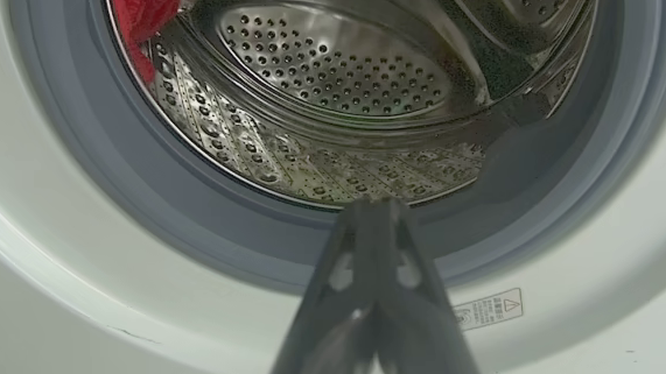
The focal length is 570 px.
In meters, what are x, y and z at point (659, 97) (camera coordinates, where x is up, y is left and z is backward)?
(0.048, -0.172, -0.287)

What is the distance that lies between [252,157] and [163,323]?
27.6 cm

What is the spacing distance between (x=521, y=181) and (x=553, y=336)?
111mm

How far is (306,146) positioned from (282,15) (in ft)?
0.528

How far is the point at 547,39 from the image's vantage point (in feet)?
2.092

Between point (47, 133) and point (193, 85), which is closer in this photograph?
point (47, 133)

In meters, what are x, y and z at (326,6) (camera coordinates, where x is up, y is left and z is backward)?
(0.214, 0.008, -0.679)

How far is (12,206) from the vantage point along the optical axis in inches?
15.06

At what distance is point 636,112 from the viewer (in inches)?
11.59

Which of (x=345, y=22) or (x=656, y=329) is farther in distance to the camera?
(x=345, y=22)

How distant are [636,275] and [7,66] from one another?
1.282ft

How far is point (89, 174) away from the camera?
1.183 ft

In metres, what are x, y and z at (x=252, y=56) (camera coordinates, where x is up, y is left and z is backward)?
(0.164, 0.100, -0.730)

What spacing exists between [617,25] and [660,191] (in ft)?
0.351

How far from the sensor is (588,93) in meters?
0.306

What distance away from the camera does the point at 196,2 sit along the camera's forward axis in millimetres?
696

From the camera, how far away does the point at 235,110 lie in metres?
0.717

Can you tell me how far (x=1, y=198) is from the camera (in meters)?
0.378

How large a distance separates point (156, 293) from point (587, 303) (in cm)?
29.5

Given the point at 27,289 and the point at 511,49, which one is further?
the point at 511,49

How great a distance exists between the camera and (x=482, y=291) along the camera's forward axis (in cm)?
37.9
